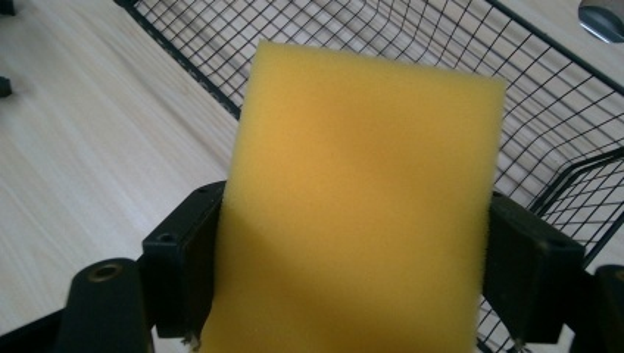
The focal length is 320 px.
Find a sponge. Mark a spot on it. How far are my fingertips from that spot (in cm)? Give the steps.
Where the fingertips would meet: at (336, 201), depth ≈ 11.2 cm
Sponge: at (361, 191), depth ≈ 7.9 cm
Forward = object depth − fingertip depth = 7.9 − 11.2 = -3.3 cm
Right of the fingertips ≈ 0.4 cm
Down from the fingertips ≈ -0.5 cm
Total distance = √(forward² + right² + down²) = √((-3.3)² + 0.4² + (-0.5)²) = 3.4 cm
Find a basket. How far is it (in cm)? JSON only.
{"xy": [221, 44], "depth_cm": 26.9}
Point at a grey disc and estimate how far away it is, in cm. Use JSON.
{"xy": [604, 15], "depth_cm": 24.6}
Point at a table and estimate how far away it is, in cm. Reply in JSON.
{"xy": [81, 161], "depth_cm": 25.8}
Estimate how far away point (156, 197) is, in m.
0.246
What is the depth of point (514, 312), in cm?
7.2
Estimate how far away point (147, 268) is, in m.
0.066
